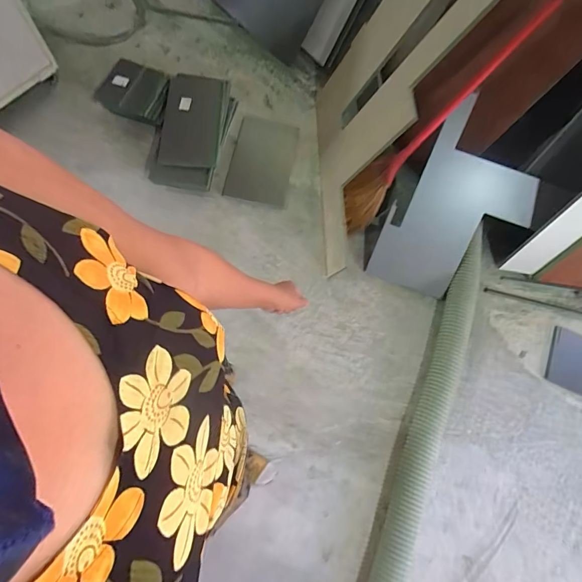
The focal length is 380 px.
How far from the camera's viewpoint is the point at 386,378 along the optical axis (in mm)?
1345

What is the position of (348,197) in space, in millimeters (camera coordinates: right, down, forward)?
(223, -364, 1456)

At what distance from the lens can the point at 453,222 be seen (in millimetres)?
1417

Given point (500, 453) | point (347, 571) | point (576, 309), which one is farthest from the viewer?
point (576, 309)

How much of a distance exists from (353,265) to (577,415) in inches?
37.11

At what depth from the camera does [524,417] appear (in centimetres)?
131.6

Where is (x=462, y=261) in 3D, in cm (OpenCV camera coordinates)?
(64.7, -11.1, 141.8)

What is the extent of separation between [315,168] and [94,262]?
1393 mm

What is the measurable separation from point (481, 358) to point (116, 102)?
1.648 metres

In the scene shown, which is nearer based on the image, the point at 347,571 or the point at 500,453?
the point at 347,571

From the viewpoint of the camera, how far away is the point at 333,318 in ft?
4.550

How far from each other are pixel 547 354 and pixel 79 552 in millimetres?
1586

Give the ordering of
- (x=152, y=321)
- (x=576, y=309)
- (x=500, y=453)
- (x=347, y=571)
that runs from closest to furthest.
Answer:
1. (x=152, y=321)
2. (x=347, y=571)
3. (x=500, y=453)
4. (x=576, y=309)

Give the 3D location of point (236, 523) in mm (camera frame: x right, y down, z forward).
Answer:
(-173, 738, 1192)

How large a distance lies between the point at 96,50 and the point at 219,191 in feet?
2.540

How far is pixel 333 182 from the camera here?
4.913 ft

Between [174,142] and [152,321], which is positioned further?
[174,142]

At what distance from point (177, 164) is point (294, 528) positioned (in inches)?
52.09

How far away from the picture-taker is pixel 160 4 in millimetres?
1545

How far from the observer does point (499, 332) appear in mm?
1404

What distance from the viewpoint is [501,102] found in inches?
46.18

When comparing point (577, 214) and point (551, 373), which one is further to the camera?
point (551, 373)

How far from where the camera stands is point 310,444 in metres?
1.258
